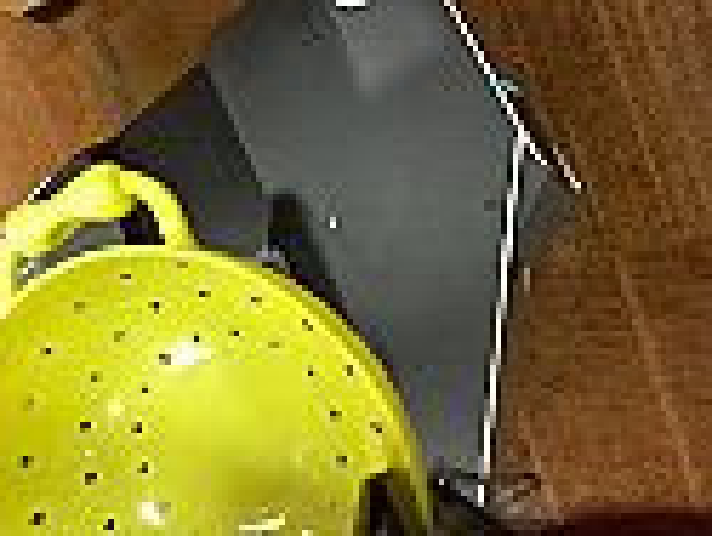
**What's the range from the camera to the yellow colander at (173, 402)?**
15.8 centimeters.

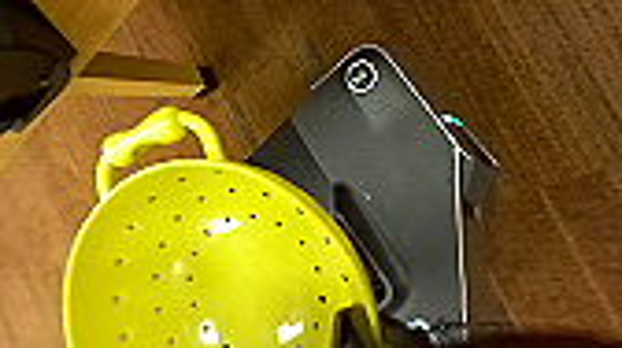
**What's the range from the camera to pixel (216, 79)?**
112.4 centimeters.

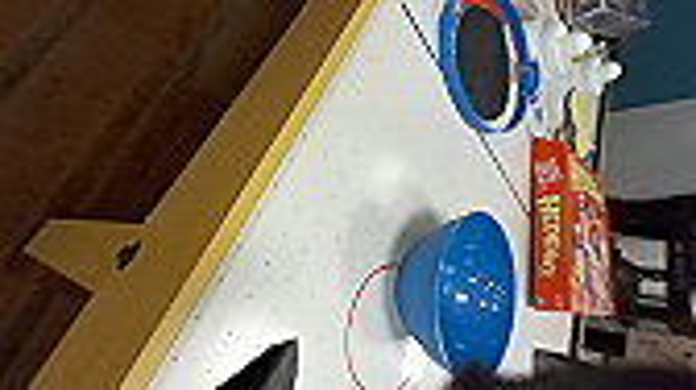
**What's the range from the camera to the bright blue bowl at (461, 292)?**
41.5 centimeters.

